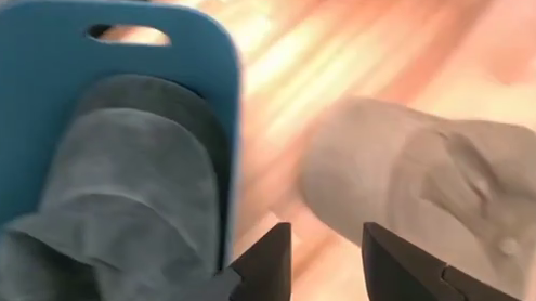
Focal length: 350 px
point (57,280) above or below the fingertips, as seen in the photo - Below.
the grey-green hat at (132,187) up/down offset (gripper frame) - 3 cm down.
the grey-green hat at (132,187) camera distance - 24 cm.
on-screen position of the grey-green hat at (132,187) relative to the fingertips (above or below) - Above.
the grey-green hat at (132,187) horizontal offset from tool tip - 12 cm left.
